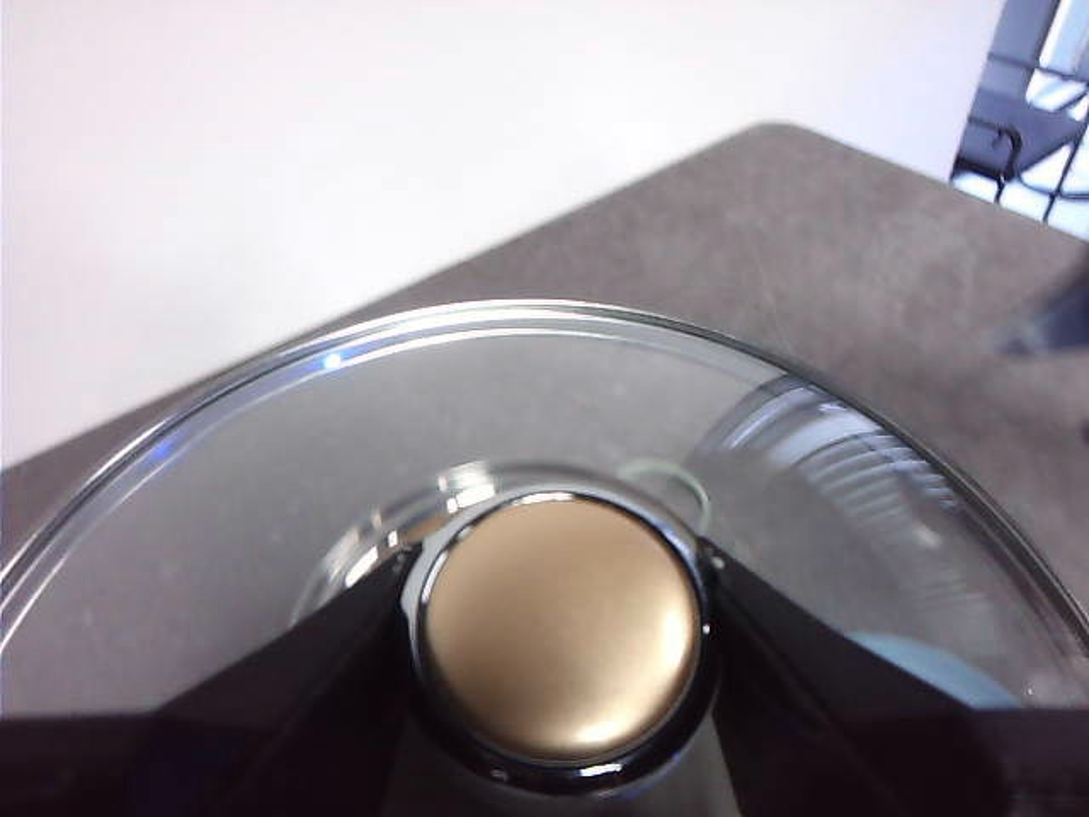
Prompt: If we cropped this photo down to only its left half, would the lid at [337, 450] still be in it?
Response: yes

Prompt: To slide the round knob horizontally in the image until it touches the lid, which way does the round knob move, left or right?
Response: left

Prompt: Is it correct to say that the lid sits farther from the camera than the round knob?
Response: yes

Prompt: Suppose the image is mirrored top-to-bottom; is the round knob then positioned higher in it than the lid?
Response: yes

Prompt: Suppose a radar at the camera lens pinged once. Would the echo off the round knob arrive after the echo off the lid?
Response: no

